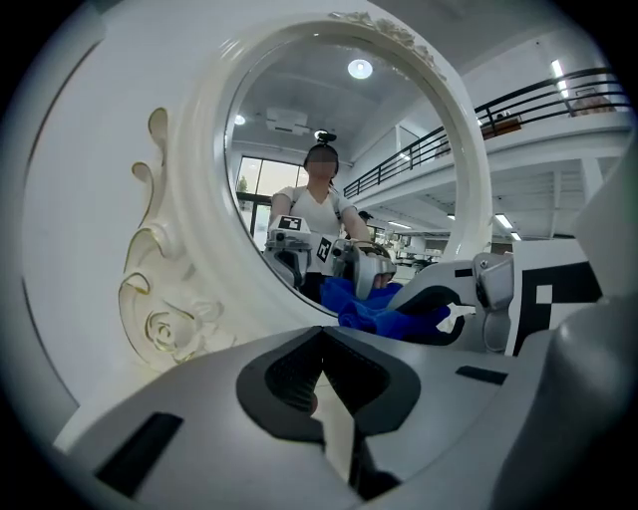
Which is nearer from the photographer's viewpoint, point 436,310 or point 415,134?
point 436,310

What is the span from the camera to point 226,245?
113mm

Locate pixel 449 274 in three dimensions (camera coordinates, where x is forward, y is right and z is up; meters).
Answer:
(0.105, 0.109, -0.019)

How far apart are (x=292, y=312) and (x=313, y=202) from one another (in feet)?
2.243

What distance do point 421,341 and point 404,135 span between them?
5360 mm

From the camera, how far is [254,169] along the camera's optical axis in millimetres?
5423

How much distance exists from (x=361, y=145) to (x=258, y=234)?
17.439 ft

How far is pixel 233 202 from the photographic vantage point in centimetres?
13.3

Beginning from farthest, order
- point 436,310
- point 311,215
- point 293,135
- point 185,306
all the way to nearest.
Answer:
point 293,135 → point 311,215 → point 436,310 → point 185,306

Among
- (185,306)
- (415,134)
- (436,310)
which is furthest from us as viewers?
(415,134)

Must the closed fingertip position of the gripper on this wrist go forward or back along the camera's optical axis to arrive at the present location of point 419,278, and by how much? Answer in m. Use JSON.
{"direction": "forward", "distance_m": 0.021}

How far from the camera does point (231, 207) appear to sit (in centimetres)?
12.5

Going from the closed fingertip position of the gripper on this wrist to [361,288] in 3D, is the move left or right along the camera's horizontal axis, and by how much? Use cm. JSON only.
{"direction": "right", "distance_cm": 5.2}

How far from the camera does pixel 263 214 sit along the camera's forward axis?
19.339 feet

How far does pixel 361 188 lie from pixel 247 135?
4.850m

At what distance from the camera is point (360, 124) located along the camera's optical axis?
156.93 inches

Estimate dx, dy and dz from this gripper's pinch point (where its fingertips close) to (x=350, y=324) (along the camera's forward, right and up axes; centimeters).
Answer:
(2.5, 2.1, -1.7)

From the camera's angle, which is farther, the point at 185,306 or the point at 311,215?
the point at 311,215

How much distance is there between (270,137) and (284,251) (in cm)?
652.0

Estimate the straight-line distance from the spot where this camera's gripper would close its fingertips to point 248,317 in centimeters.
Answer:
7.6

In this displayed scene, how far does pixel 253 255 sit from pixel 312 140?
6.480 metres

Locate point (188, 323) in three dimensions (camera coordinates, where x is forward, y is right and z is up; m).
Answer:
(0.108, -0.127, -0.069)

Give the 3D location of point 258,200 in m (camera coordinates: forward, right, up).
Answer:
(5.776, -2.576, 2.119)

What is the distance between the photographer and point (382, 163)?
4.109 m

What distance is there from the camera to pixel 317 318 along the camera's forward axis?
0.525 ft

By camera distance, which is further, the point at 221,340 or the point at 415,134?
the point at 415,134

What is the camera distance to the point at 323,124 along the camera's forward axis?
4.197 metres
